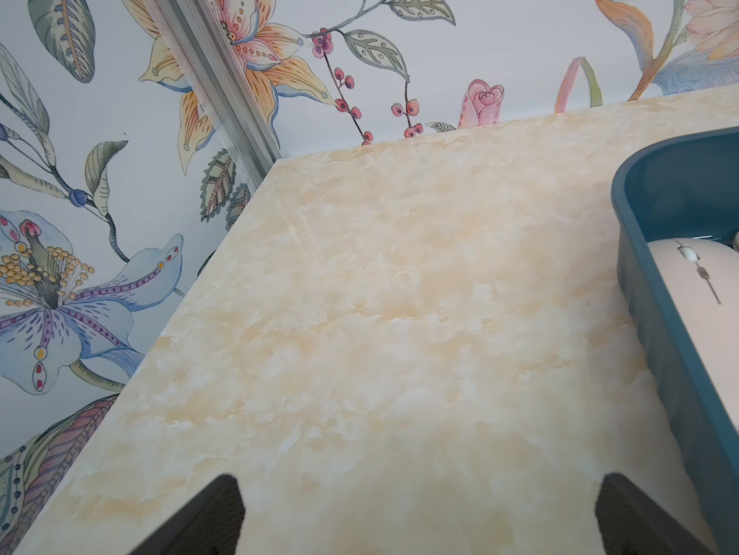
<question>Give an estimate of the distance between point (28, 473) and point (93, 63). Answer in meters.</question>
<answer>That's roughly 0.291 m.</answer>
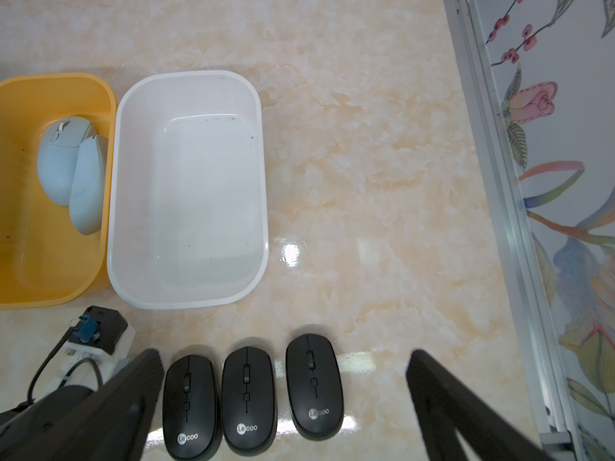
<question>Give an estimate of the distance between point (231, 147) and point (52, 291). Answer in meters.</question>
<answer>That's roughly 0.273 m.</answer>
